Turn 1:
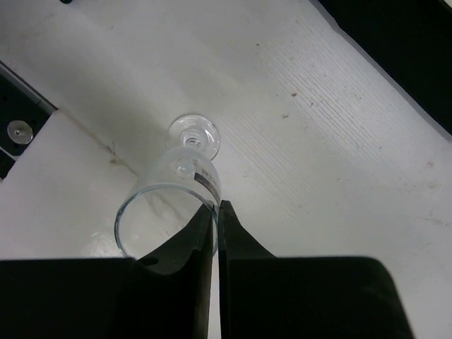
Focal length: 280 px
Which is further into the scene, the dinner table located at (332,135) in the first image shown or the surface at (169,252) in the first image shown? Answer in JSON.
{"result": "dinner table located at (332,135) in the first image shown"}
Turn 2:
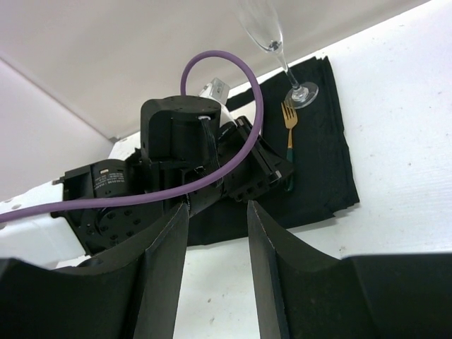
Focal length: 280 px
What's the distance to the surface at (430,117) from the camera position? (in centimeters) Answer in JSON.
{"result_cm": 35.9}
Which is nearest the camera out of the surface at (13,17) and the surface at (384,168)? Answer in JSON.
{"result": "surface at (384,168)"}
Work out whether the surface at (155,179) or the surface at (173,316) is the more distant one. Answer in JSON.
{"result": "surface at (155,179)"}
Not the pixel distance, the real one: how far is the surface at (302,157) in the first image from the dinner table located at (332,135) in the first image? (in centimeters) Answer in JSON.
{"result_cm": 4.5}
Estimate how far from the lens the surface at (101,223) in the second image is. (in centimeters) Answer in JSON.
{"result_cm": 23.1}
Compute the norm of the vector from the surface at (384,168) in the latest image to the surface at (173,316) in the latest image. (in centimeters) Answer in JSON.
{"result_cm": 34.2}
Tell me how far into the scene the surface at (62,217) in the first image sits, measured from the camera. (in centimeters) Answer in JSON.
{"result_cm": 36.9}
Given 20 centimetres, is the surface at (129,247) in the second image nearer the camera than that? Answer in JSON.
{"result": true}
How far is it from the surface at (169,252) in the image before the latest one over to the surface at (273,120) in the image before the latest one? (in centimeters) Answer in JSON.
{"result_cm": 27.8}
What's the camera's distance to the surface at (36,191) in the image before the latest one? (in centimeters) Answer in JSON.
{"result_cm": 35.8}
